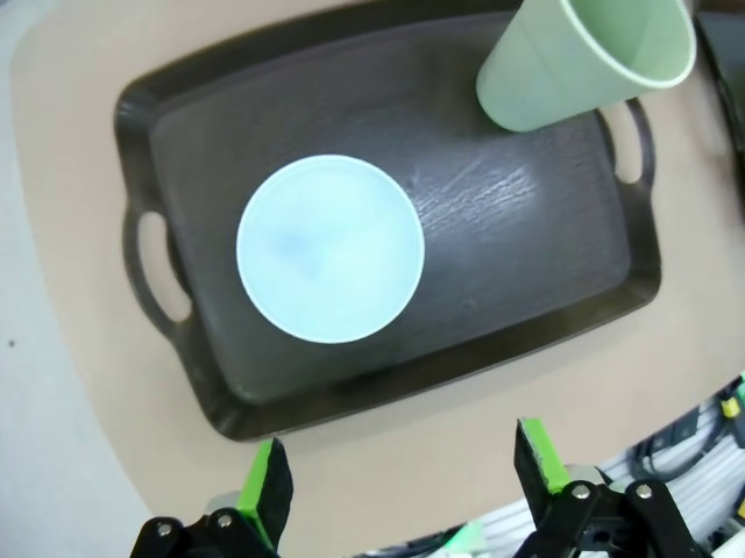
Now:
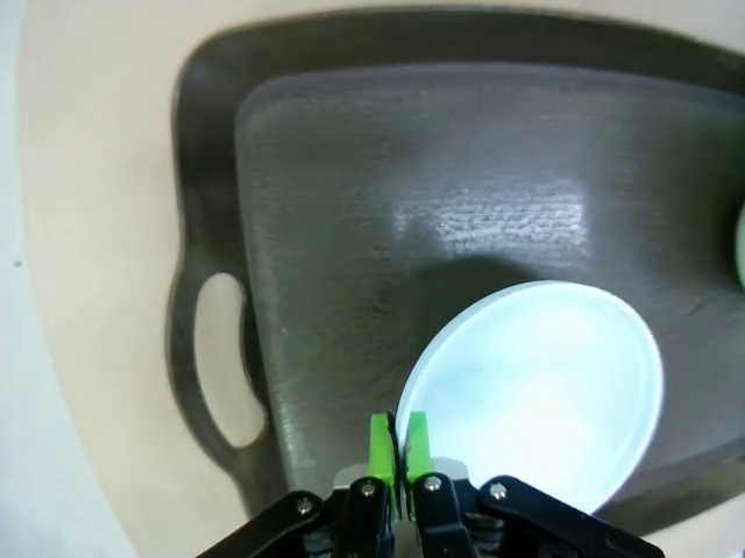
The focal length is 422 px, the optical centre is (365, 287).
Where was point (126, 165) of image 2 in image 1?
[93, 166]
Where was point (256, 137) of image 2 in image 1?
[160, 134]
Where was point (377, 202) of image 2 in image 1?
[230, 152]
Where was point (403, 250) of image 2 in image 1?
[250, 175]
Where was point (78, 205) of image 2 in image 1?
[68, 194]
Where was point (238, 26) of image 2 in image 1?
[141, 77]
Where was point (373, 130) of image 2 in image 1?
[220, 114]
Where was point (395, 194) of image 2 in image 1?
[239, 145]
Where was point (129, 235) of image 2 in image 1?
[99, 204]
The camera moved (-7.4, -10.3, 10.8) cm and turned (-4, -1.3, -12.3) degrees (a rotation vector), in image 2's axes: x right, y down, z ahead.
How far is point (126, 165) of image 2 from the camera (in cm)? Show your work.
Same point in image 1: (93, 166)
Lens distortion: too large to triangulate
Depth ≈ 16.6 cm
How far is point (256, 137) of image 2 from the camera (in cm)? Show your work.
Same point in image 1: (160, 134)
Lens distortion: too large to triangulate
Depth ≈ 16.9 cm
